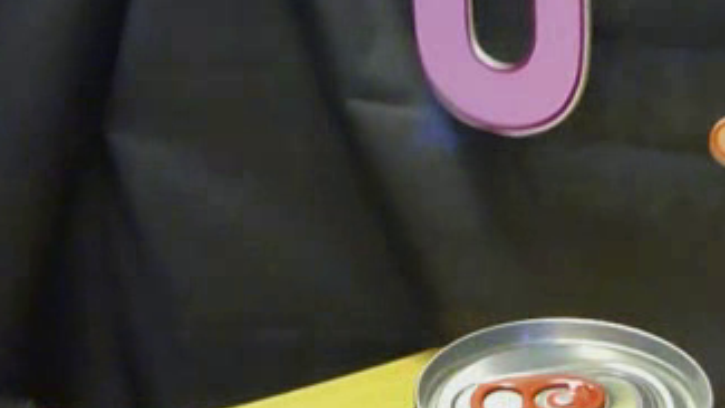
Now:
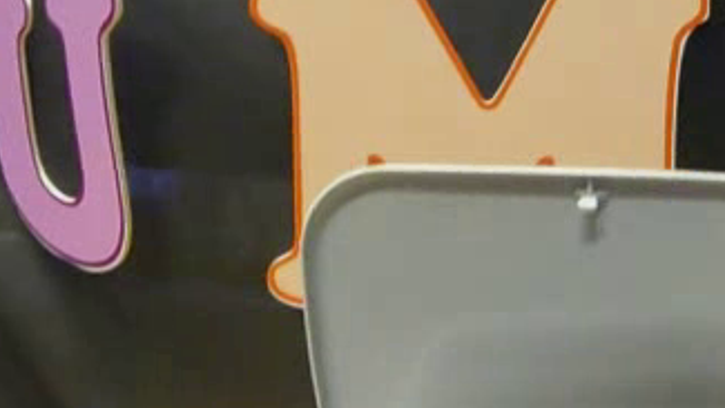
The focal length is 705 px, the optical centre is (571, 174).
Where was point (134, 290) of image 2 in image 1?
[554, 160]
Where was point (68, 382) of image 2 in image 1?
[444, 259]
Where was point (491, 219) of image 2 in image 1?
out of view
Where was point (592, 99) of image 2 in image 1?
out of view
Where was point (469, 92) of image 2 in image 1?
out of view
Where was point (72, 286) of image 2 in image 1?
[481, 158]
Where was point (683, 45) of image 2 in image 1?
out of view
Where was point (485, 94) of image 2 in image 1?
out of view
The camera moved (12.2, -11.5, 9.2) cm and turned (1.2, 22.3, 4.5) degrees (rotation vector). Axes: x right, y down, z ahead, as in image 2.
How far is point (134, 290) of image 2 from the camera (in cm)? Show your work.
Same point in image 1: (554, 160)
Lens distortion: too large to triangulate
Depth ≈ 55.5 cm
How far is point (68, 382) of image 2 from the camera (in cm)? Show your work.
Same point in image 1: (444, 259)
Lens distortion: too large to triangulate
Depth ≈ 61.5 cm
